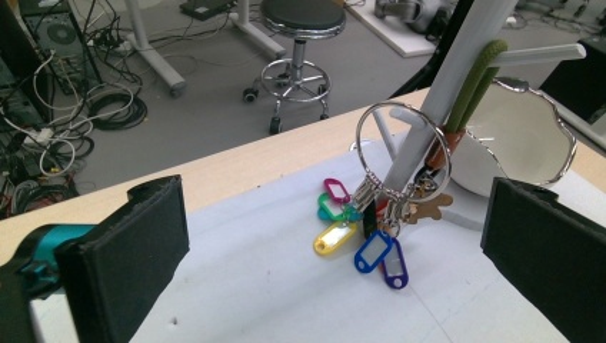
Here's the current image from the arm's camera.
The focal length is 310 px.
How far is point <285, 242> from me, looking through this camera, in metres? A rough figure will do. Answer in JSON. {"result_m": 0.30}
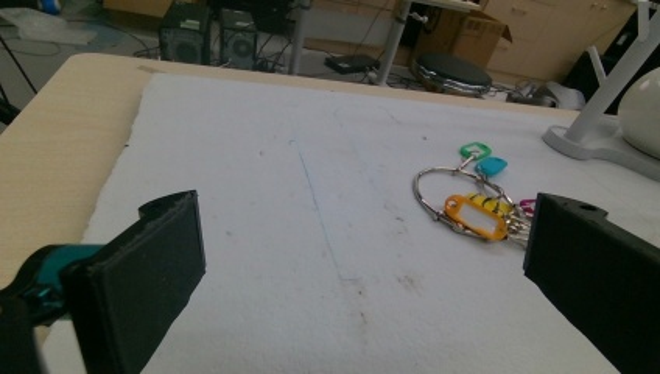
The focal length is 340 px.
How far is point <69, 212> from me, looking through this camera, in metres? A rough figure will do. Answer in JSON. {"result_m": 0.21}
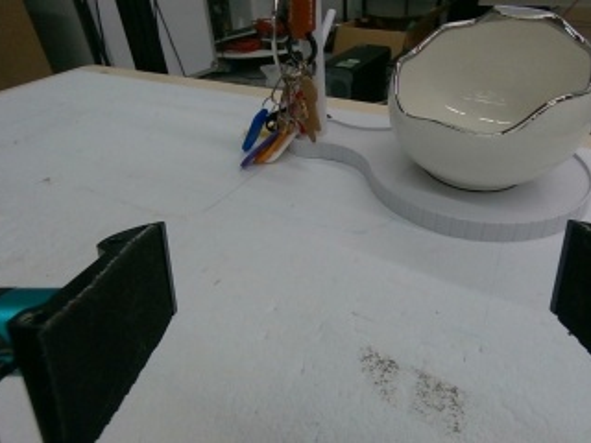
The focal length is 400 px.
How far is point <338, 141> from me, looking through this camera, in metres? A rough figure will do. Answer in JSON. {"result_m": 0.36}
